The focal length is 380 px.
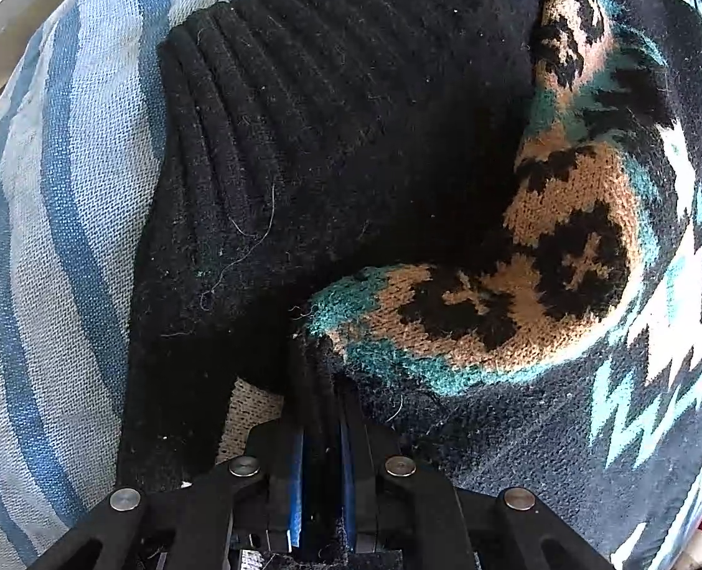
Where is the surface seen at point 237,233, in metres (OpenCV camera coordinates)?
(-0.030, -0.014, 0.097)

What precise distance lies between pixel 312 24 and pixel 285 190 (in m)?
0.058

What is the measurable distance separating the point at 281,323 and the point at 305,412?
0.98 inches

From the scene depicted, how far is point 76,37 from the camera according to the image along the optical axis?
0.100 m

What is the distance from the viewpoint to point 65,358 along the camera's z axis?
0.316ft

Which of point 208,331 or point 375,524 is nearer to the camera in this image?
point 375,524

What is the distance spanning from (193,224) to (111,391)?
0.060m

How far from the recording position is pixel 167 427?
0.306ft

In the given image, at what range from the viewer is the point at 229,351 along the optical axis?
98mm

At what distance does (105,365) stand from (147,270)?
36 mm

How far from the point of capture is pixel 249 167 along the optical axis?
97 millimetres

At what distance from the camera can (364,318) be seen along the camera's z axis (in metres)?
0.095

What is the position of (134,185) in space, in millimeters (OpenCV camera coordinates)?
(-65, -30, 100)

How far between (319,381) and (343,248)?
0.037 meters

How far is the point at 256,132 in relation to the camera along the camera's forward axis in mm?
99

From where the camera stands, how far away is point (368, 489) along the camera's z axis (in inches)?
2.73

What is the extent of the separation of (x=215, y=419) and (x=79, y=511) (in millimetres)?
76

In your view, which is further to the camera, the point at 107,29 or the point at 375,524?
the point at 107,29

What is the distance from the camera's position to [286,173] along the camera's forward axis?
99 millimetres

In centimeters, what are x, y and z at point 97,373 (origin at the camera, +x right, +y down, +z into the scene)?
(-7.9, 2.8, 9.9)
